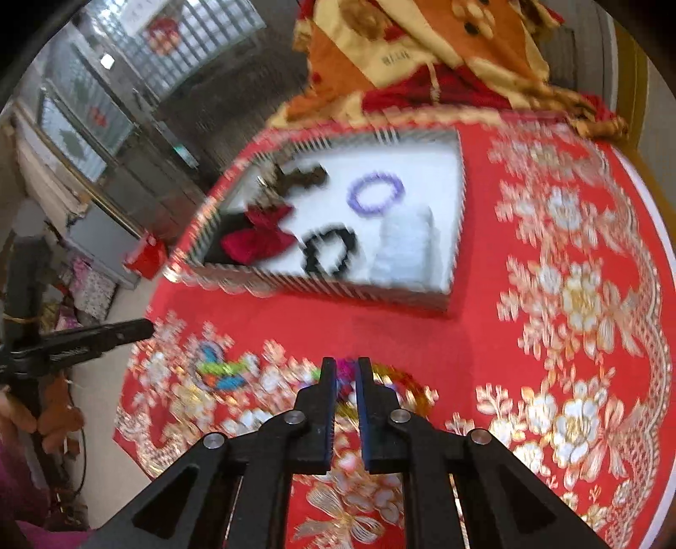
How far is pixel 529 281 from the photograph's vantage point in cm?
18.1

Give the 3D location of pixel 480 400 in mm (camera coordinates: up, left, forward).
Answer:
(-72, -100, 159)

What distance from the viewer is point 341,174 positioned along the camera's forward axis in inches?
12.61

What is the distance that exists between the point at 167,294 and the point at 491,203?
0.460 m

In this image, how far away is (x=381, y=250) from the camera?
20.3cm

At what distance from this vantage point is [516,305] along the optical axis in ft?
0.582

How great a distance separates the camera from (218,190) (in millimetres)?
425

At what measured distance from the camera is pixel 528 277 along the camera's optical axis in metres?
0.183

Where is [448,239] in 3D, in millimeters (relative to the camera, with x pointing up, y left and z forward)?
(56, -99, 223)

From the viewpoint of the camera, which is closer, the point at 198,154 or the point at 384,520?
the point at 384,520

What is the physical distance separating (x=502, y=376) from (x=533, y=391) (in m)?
0.029

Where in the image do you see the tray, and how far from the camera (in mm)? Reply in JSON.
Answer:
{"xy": [338, 287], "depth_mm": 215}

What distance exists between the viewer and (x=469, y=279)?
20.3cm

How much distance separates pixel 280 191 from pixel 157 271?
239.2 centimetres

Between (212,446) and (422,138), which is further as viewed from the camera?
(422,138)

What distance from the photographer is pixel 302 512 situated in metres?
0.158

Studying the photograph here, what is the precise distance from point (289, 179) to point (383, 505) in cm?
37.4

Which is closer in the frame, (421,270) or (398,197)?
(421,270)
